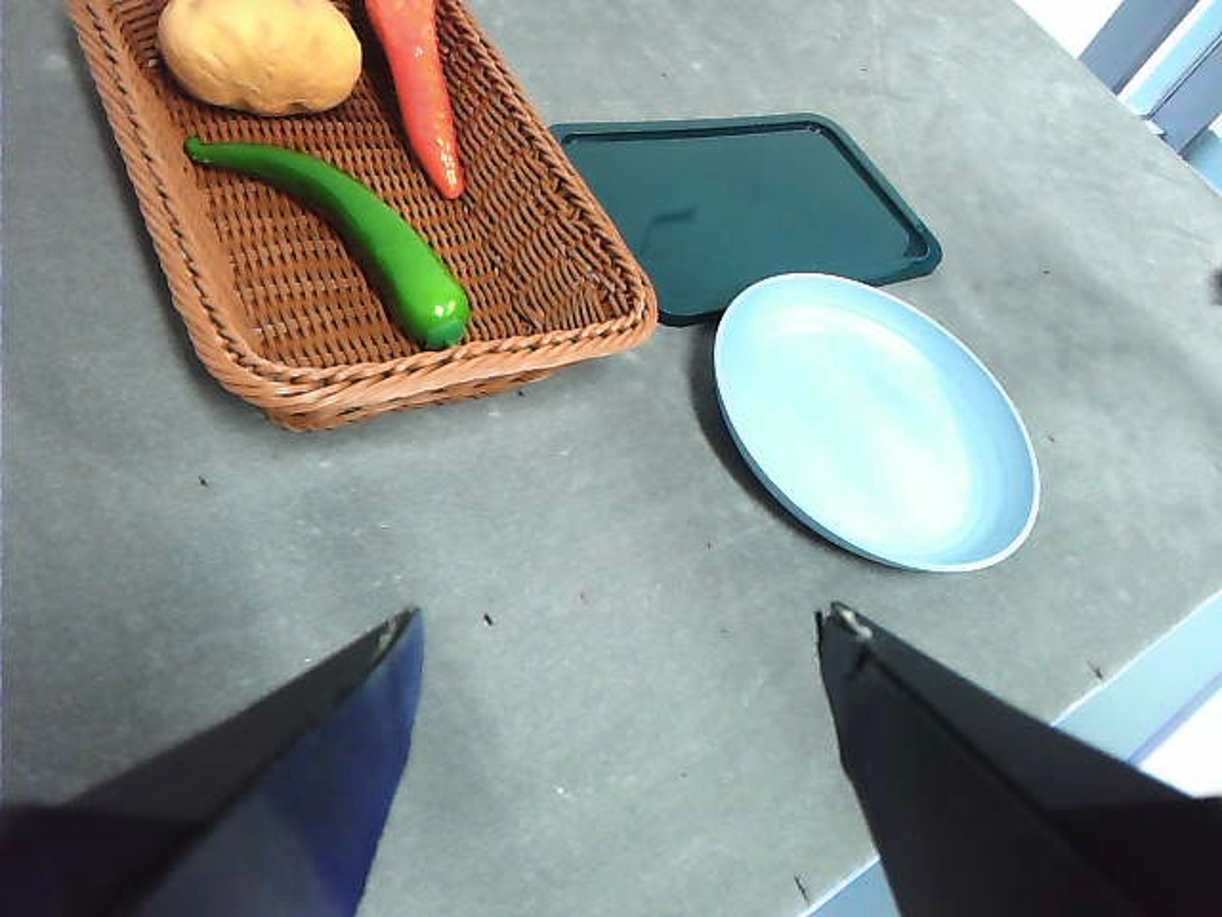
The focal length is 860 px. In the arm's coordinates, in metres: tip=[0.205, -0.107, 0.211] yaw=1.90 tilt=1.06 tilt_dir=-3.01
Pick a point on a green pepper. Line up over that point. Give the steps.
Green pepper: at (422, 295)
Spot straight below the gripper: (429, 911)
Offset right in the picture ≈ -0.040 m
Offset up in the picture ≈ 0.229 m
Picture right, in the arm's axes = (cos(yaw), sin(yaw)) = (cos(1.90), sin(1.90)) = (-0.323, 0.946)
Picture up, in the arm's axes = (-sin(yaw), cos(yaw)) = (-0.946, -0.323)
Move = offset right × picture right + offset up × picture up = -0.040 × (-0.323, 0.946) + 0.229 × (-0.946, -0.323) = (-0.204, -0.112) m
Goal = tip + move = (0.205, -0.107) + (-0.204, -0.112) = (0.001, -0.219) m
Distance to move = √((-0.204)² + (-0.112)²) = 0.233 m
Lined up before moving (within 0.02 m)? 0.233 ≥ 0.02, so no
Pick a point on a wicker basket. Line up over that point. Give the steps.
Wicker basket: at (291, 329)
Spot straight below the gripper: (429, 911)
Offset right in the picture ≈ -0.092 m
Offset up in the picture ≈ 0.220 m
Picture right, in the arm's axes = (cos(yaw), sin(yaw)) = (cos(1.90), sin(1.90)) = (-0.323, 0.946)
Picture up, in the arm's axes = (-sin(yaw), cos(yaw)) = (-0.946, -0.323)
Move = offset right × picture right + offset up × picture up = -0.092 × (-0.323, 0.946) + 0.220 × (-0.946, -0.323) = (-0.178, -0.158) m
Goal = tip + move = (0.205, -0.107) + (-0.178, -0.158) = (0.027, -0.265) m
Distance to move = √((-0.178)² + (-0.158)²) = 0.238 m
Lined up before moving (within 0.02 m)? 0.238 ≥ 0.02, so no
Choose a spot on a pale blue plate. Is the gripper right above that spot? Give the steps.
Pale blue plate: at (863, 415)
Spot straight below the gripper: (429, 911)
Offset right in the picture ≈ 0.215 m
Offset up in the picture ≈ 0.269 m
Picture right, in the arm's axes = (cos(yaw), sin(yaw)) = (cos(1.90), sin(1.90)) = (-0.323, 0.946)
Picture up, in the arm's axes = (-sin(yaw), cos(yaw)) = (-0.946, -0.323)
Move = offset right × picture right + offset up × picture up = 0.215 × (-0.323, 0.946) + 0.269 × (-0.946, -0.323) = (-0.324, 0.117) m
Goal = tip + move = (0.205, -0.107) + (-0.324, 0.117) = (-0.119, 0.010) m
Distance to move = √((-0.324)² + 0.117²) = 0.344 m
Lined up (within 0.02 m)? 0.344 ≥ 0.02, so no
